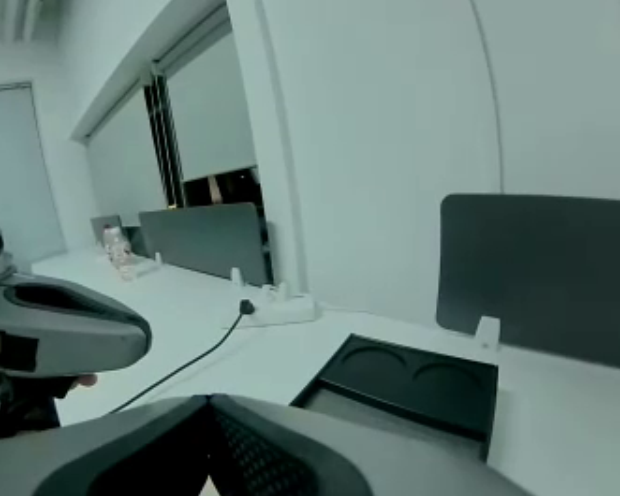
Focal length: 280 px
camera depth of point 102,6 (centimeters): 102.0
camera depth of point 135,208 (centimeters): 162.6
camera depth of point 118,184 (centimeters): 168.2
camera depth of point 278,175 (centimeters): 74.4
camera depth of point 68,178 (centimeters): 182.0
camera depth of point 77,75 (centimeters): 143.7
